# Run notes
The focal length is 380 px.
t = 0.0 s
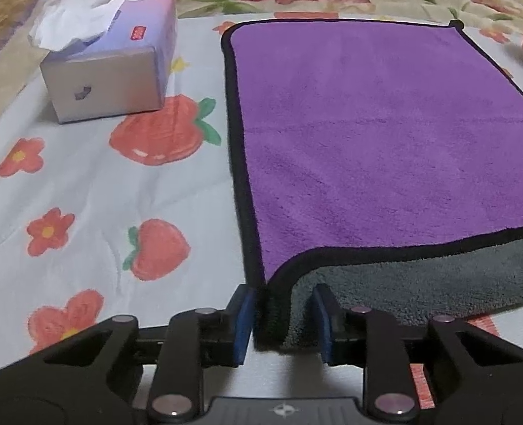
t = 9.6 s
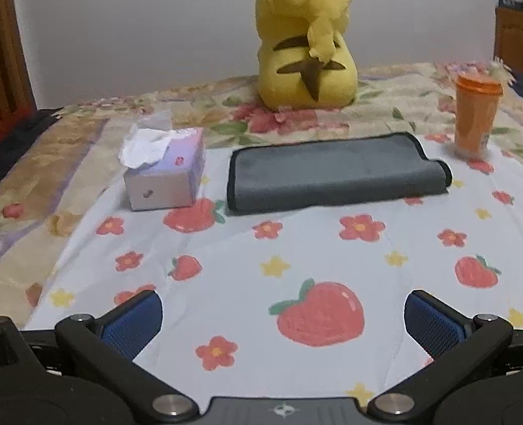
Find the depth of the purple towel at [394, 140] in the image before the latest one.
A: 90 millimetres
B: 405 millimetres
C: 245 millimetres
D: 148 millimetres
C: 245 millimetres
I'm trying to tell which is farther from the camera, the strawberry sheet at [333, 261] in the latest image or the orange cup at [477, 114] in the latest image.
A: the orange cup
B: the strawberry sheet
A: the orange cup
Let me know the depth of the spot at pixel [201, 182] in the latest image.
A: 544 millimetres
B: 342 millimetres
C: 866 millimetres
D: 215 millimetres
A: 544 millimetres
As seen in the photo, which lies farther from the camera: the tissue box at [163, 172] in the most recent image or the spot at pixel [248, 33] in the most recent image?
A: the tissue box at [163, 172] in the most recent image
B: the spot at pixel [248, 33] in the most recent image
B: the spot at pixel [248, 33] in the most recent image
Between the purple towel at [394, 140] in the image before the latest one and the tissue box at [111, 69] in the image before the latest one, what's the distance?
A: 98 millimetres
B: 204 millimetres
B: 204 millimetres
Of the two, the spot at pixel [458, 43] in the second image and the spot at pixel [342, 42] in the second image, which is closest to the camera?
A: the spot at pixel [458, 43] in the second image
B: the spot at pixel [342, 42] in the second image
B: the spot at pixel [342, 42] in the second image
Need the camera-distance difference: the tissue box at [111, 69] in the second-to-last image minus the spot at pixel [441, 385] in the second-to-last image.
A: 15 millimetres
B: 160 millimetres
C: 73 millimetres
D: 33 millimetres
B: 160 millimetres
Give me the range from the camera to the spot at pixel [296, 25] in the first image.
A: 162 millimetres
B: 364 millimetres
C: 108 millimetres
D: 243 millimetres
B: 364 millimetres
